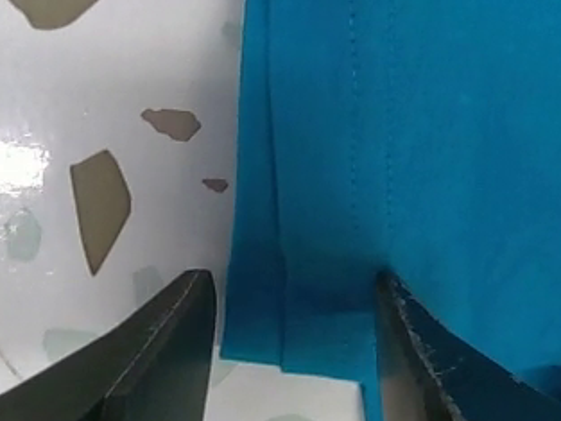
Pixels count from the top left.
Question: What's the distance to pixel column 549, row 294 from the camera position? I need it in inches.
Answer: 6.4 in

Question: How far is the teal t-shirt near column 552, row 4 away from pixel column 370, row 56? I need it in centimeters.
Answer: 4.0 cm

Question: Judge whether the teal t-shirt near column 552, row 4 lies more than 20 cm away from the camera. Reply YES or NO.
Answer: NO

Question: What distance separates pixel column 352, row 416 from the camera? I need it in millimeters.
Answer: 178 mm

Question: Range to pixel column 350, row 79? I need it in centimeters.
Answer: 13.2 cm

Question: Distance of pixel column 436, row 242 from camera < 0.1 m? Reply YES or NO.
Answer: NO

